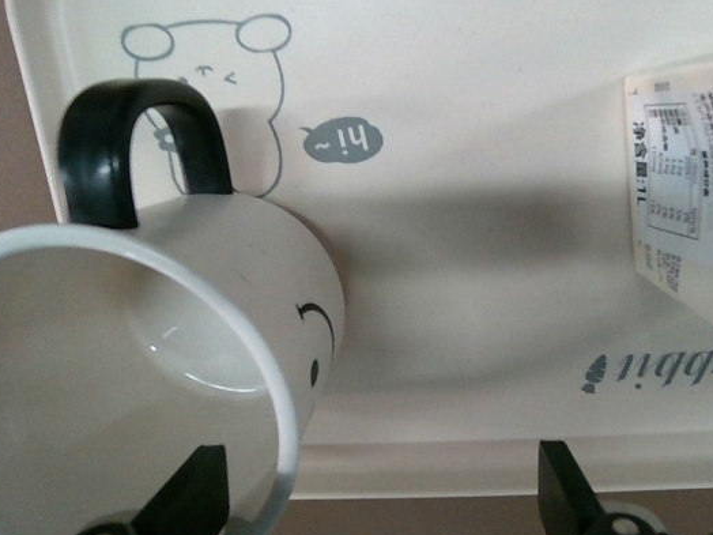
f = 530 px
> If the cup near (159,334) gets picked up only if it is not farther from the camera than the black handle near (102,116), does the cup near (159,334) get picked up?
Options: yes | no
no
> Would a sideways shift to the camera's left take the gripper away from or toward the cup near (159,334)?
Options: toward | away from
toward
